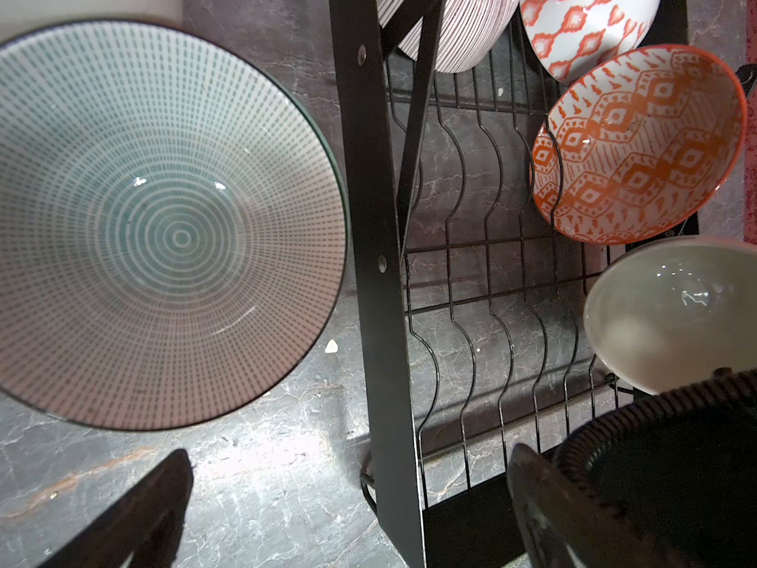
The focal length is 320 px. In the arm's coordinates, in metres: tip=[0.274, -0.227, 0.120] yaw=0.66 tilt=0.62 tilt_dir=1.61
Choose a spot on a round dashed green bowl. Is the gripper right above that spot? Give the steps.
Round dashed green bowl: pixel (121, 221)
Where the gripper would land: (277, 375)
Offset right in the image: about -0.071 m
Offset up in the image: about 0.075 m
Image right, in the arm's axes = (cos(yaw), sin(yaw)) = (cos(0.66), sin(0.66)) = (0.790, 0.613)
Image up, in the arm's axes = (-sin(yaw), cos(yaw)) = (-0.613, 0.790)
Move = offset right * image right + offset up * image up = -0.071 * (0.790, 0.613) + 0.075 * (-0.613, 0.790) = (-0.102, 0.016) m
Goal = tip + move = (0.274, -0.227) + (-0.102, 0.016) = (0.172, -0.211) m
Distance to move = sqrt((-0.102)^2 + 0.016^2) = 0.103 m
Lined up (within 0.02 m)? 0.103 >= 0.02, so no
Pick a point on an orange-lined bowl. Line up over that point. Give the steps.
Orange-lined bowl: pixel (637, 147)
Where the gripper would land: (277, 375)
Offset right in the image: about 0.254 m
Offset up in the image: about 0.147 m
Image right, in the arm's axes = (cos(yaw), sin(yaw)) = (cos(0.66), sin(0.66)) = (0.790, 0.613)
Image up, in the arm's axes = (-sin(yaw), cos(yaw)) = (-0.613, 0.790)
Move = offset right * image right + offset up * image up = 0.254 * (0.790, 0.613) + 0.147 * (-0.613, 0.790) = (0.111, 0.272) m
Goal = tip + move = (0.274, -0.227) + (0.111, 0.272) = (0.385, 0.045) m
Distance to move = sqrt(0.111^2 + 0.272^2) = 0.294 m
Lined up before moving (within 0.02 m)? 0.294 >= 0.02, so no
